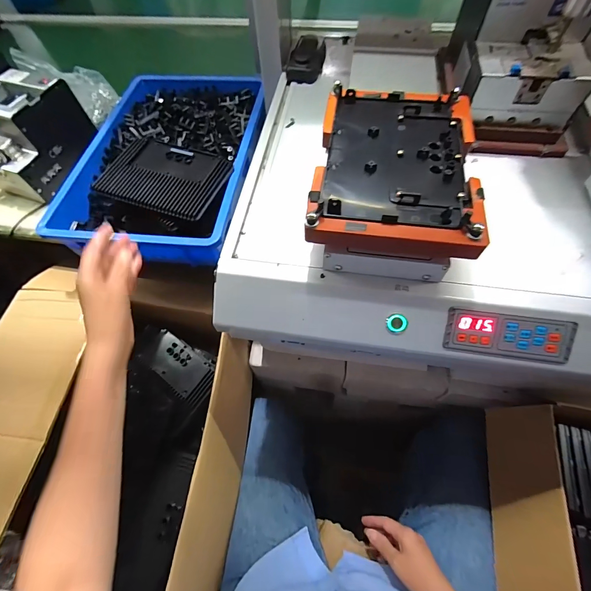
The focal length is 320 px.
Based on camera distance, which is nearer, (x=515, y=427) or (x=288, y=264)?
(x=288, y=264)

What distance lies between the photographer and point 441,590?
0.41 metres

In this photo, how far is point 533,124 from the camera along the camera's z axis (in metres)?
0.39

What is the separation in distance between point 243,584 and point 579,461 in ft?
1.80

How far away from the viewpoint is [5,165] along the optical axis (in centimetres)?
56.4

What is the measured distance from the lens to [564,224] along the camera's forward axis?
36.1cm

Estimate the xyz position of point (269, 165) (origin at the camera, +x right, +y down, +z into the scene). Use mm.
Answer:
(-34, -174, 423)

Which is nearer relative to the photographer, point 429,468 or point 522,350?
point 522,350

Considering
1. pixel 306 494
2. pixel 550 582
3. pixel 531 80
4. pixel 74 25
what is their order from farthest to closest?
pixel 74 25 > pixel 306 494 > pixel 550 582 > pixel 531 80

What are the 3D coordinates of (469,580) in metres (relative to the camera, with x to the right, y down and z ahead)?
(0.250, 0.409, 0.454)

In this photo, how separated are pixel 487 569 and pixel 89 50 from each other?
1.90 metres

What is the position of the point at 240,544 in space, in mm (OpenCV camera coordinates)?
(-90, 407, 517)

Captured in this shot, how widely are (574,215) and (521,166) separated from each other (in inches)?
3.53

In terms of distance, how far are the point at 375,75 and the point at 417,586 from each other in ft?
2.29

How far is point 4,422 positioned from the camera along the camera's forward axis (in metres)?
0.55

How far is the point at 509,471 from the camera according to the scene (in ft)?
2.07

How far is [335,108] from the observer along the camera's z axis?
1.194 feet

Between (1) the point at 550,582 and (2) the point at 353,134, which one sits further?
(1) the point at 550,582

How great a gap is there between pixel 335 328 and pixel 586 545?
46.7cm

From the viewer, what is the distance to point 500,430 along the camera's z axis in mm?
661

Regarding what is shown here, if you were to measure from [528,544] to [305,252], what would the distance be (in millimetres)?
523

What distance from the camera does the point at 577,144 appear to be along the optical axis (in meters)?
0.41

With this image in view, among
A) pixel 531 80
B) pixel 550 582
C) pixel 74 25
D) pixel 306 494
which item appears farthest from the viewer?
pixel 74 25
